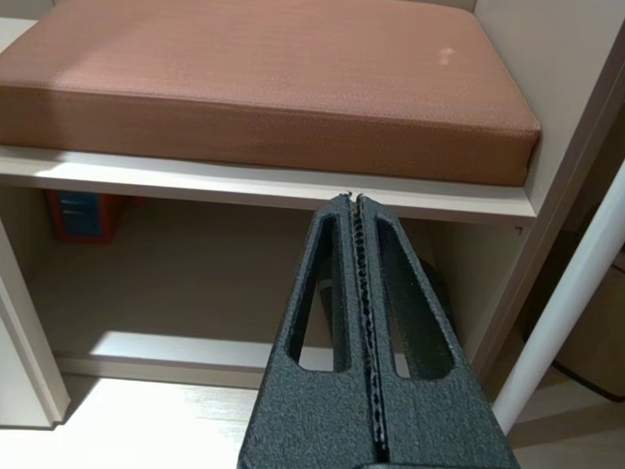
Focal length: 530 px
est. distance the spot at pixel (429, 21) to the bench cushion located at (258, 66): 34.9 cm.
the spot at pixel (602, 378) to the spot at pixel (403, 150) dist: 60.8 cm.
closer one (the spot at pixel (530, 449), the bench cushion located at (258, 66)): The bench cushion located at (258, 66).
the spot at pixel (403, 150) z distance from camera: 66.3 cm.
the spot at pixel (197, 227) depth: 111.3 cm.
